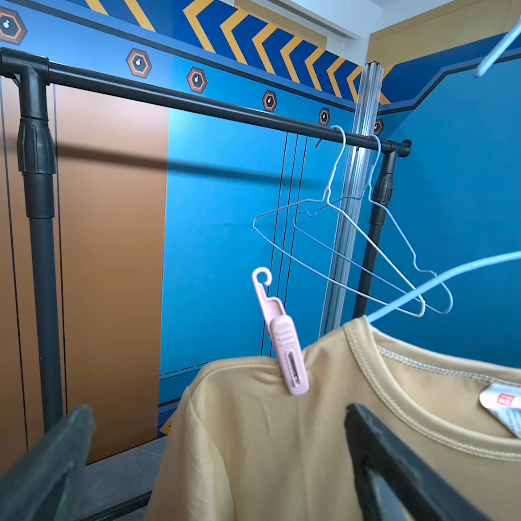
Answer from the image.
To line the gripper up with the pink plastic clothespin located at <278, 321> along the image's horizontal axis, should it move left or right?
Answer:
Right.
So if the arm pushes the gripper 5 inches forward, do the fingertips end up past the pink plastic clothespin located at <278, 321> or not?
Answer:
Yep.
